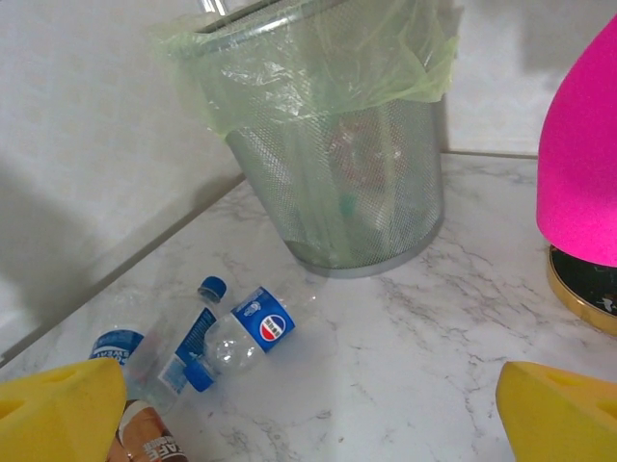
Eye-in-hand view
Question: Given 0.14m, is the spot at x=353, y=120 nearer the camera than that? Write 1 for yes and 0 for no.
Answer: 0

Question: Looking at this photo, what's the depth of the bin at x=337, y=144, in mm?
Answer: 332

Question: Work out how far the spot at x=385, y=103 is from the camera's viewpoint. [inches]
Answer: 12.5

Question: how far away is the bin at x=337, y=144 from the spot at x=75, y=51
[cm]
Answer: 50.6

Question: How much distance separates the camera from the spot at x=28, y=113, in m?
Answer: 0.559

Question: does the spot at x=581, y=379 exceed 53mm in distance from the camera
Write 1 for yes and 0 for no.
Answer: 1

